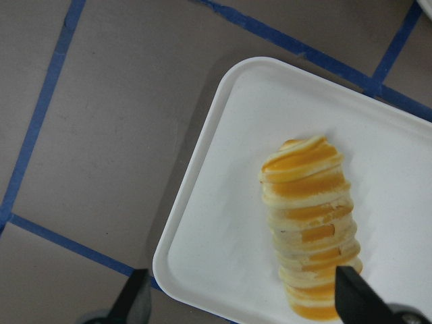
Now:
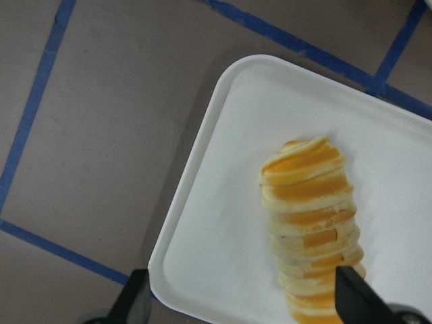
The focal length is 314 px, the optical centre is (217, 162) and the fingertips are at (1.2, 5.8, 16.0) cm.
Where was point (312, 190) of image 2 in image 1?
[311, 187]
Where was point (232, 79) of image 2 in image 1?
[234, 80]
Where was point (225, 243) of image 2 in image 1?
[227, 237]
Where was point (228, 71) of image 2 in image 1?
[230, 72]
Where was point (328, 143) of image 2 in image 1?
[326, 142]
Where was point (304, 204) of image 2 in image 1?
[303, 201]
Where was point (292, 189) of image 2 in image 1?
[291, 186]
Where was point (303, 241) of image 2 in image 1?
[301, 236]
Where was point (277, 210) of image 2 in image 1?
[276, 206]
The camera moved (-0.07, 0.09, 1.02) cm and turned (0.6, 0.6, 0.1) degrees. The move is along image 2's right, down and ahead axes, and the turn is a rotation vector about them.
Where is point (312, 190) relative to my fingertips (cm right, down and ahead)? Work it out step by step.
Match in image 1: (311, 187)
Lens distortion: small
Without the rotation = (311, 187) rotated by (-0.6, -0.6, -0.1) degrees = (308, 190)
Shift in x = 308 - 312 = -4 px, too small to triangulate
Depth ≈ 21.5 cm
Right of the camera = (x - centre x) * depth / focal length = (312 - 217) * 21.5 / 314 = 6.5 cm
Down from the camera = (y - centre y) * depth / focal length = (190 - 162) * 21.5 / 314 = 1.9 cm
Offset = (right, down, depth) - fingertips = (6.5, 1.9, 21.5) - (1.2, 5.8, 16.0) = (5.3, -3.9, 5.5) cm
Between the fingers? no
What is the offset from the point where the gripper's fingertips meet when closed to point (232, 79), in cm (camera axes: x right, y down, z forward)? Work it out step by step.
Match in image 1: (234, 80)
Lens distortion: small
Without the rotation = (234, 80) rotated by (-0.6, -0.6, -0.1) degrees = (231, 84)
Shift in y = 84 - 79 = 5 px, too small to triangulate
Depth ≈ 23.8 cm
Right of the camera = (x - centre x) * depth / focal length = (232 - 217) * 23.8 / 314 = 1.1 cm
Down from the camera = (y - centre y) * depth / focal length = (79 - 162) * 23.8 / 314 = -6.3 cm
Offset = (right, down, depth) - fingertips = (1.1, -6.3, 23.8) - (1.2, 5.8, 16.0) = (-0.1, -12.1, 7.8) cm
Between the fingers? no
